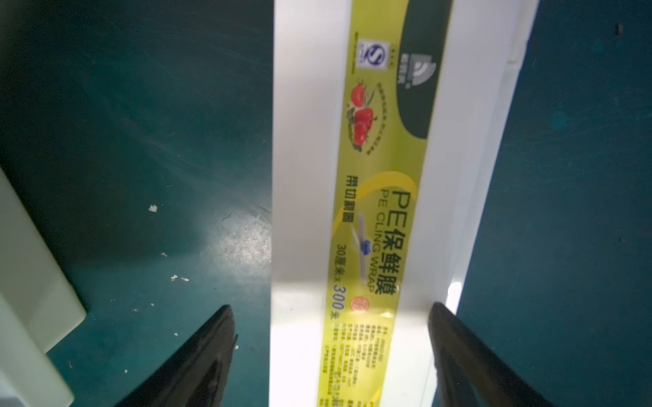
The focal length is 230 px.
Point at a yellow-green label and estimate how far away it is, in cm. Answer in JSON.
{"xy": [397, 36], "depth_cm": 7.3}
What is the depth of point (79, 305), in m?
0.203
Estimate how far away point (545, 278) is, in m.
0.192
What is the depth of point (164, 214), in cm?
18.3
